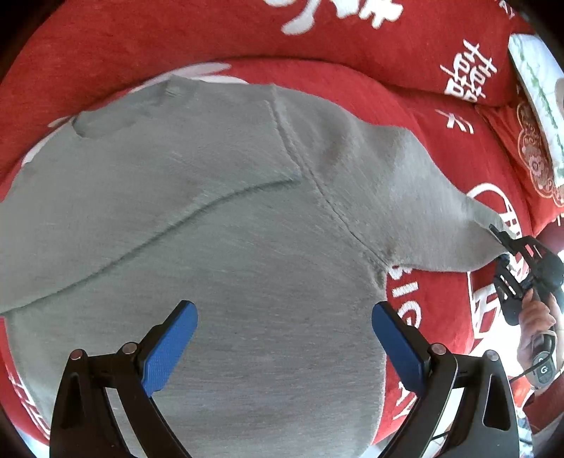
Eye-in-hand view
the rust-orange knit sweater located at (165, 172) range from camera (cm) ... Not in this picture.
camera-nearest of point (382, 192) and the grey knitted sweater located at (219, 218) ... grey knitted sweater located at (219, 218)
